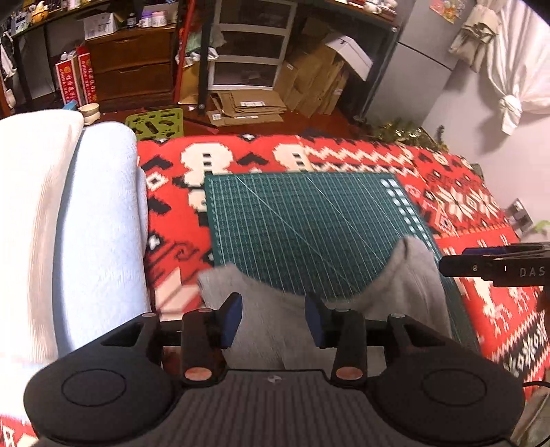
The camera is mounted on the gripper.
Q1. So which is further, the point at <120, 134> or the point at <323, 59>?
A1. point at <323, 59>

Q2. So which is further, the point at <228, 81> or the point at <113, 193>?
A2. point at <228, 81>

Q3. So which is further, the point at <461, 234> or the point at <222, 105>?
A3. point at <222, 105>

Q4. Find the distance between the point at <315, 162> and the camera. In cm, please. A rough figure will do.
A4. 37

